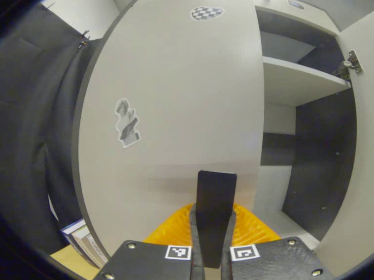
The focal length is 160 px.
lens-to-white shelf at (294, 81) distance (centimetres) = 25.2
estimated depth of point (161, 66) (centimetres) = 17.1
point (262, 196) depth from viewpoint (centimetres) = 44.5
